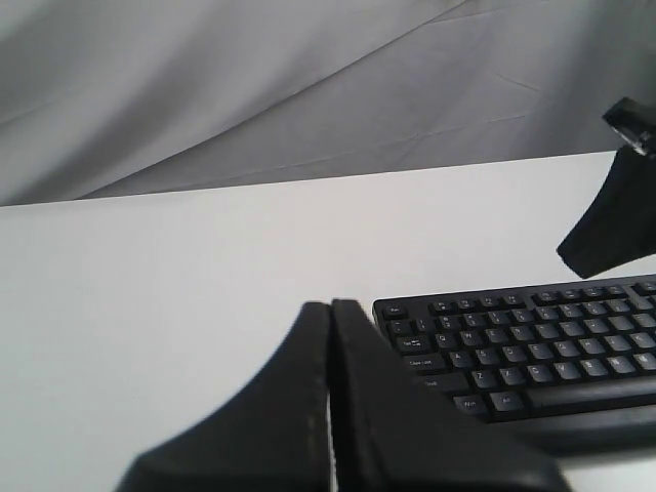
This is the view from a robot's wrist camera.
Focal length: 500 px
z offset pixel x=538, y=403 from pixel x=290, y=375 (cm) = 24.1
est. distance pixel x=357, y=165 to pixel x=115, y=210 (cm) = 55.9
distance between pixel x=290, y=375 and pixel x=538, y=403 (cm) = 29.2
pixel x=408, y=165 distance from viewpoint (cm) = 107.2
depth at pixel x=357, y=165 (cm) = 104.3
